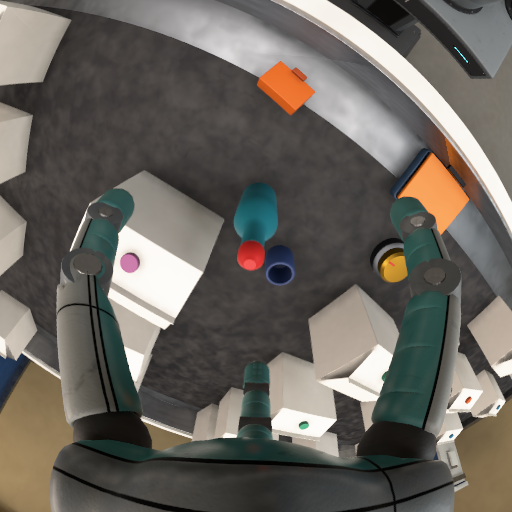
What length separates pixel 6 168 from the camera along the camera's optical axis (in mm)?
427

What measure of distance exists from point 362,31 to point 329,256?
0.492m

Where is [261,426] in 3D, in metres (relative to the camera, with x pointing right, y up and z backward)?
(0.003, -0.088, -0.112)

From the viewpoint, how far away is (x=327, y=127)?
1.497ft

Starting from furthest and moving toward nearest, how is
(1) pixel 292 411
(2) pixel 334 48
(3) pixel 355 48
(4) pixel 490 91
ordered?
1. (4) pixel 490 91
2. (1) pixel 292 411
3. (2) pixel 334 48
4. (3) pixel 355 48

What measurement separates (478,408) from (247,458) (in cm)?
165.9

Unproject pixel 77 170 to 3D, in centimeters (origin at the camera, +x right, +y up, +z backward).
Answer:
(-45.6, 21.8, -52.0)

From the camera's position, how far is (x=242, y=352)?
83.1cm

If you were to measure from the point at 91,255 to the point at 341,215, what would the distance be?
552 mm

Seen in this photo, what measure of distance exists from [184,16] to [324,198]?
1.664 feet

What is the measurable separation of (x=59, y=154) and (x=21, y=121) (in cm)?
16.0

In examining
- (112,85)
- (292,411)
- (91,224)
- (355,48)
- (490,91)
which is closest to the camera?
(91,224)

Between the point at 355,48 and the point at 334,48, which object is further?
the point at 334,48

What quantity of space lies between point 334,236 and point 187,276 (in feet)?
1.172

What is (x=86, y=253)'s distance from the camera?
7.0 cm

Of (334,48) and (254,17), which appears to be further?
(254,17)

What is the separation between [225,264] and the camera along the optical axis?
643 millimetres

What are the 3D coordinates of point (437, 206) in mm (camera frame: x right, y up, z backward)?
(413, 113, -476)

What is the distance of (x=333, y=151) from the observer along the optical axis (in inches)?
18.96

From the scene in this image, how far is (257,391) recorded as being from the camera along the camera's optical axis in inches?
5.68

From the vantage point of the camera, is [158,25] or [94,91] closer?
[158,25]

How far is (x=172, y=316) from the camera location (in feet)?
1.337

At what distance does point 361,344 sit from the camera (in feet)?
1.682
